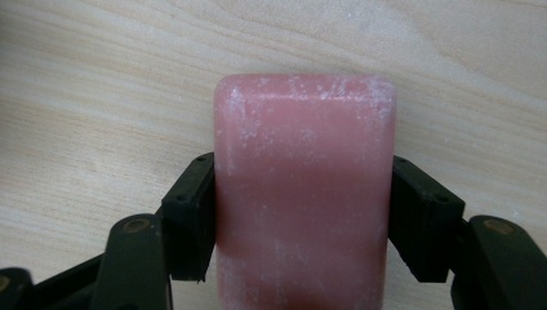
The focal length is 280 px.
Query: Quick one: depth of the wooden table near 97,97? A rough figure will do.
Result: 11 cm
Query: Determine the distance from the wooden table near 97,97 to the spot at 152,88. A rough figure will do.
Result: 2 cm
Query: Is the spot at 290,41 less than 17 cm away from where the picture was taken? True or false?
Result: true
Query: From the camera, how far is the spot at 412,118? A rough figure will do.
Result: 10 cm
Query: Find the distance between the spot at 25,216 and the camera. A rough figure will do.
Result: 12 cm
